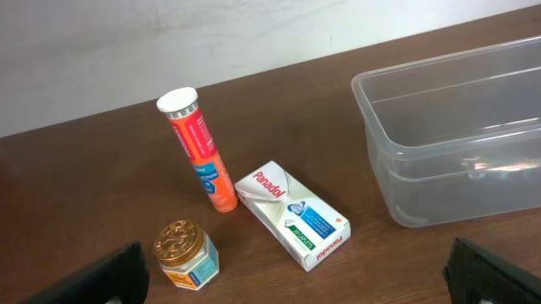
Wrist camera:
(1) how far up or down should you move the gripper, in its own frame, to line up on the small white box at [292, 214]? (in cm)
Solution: Down: 10.5 cm.
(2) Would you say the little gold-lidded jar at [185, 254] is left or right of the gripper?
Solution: Left.
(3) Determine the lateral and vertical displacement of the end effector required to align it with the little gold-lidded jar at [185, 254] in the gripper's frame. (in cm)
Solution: Left: 8.9 cm, then down: 11.0 cm.
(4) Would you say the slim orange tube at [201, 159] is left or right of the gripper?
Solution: Left.
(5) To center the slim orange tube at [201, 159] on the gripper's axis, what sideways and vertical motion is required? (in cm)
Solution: Left: 9.1 cm, then down: 6.4 cm.
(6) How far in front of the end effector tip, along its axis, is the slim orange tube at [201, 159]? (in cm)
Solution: 18.3 cm.
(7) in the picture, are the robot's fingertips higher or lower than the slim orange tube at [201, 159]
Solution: Lower.
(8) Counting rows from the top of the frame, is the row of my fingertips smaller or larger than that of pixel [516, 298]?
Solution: Smaller.
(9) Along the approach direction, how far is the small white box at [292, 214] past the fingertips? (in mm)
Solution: 154 mm.
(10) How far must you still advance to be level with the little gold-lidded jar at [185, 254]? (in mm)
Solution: 109 mm.
